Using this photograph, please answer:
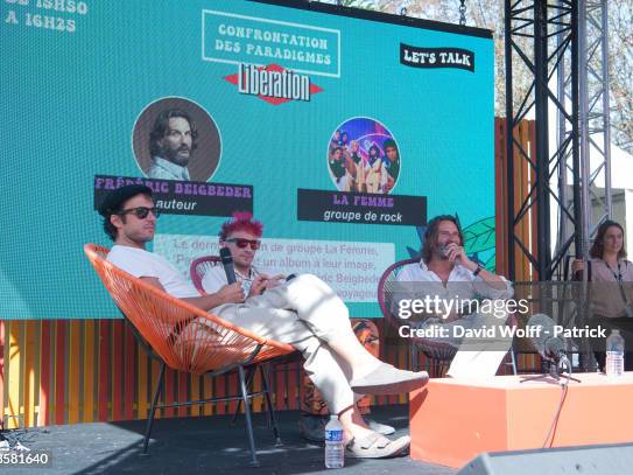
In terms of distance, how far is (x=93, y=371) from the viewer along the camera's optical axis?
16.3ft

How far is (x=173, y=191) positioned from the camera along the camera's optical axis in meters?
5.06

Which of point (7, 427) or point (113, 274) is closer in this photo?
point (113, 274)

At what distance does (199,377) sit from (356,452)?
206 cm

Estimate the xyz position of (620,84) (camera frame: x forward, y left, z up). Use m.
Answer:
(19.28, -6.90, 3.46)

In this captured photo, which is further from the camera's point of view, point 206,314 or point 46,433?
point 46,433

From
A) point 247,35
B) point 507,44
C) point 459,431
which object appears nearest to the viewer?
point 459,431

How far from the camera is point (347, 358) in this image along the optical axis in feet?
11.7

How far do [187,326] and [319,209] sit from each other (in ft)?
6.81

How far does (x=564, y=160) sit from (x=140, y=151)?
11.1 feet

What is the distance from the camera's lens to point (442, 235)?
17.3 ft

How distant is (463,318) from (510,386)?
1.66 m

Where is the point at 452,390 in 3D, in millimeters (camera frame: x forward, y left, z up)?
(3355, -538, -602)

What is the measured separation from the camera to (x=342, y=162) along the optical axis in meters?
5.64

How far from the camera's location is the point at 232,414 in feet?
17.4

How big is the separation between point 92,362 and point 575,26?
4.04 m

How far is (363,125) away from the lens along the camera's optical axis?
571 cm

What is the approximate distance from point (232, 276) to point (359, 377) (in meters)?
0.89

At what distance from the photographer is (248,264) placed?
16.6ft

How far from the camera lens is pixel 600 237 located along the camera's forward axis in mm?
5675

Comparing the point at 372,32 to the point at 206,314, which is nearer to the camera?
the point at 206,314

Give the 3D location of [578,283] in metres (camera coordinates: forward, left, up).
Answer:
(5.91, -1.82, -0.32)

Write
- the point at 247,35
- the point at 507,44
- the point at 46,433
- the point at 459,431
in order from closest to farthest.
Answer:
the point at 459,431 < the point at 46,433 < the point at 247,35 < the point at 507,44
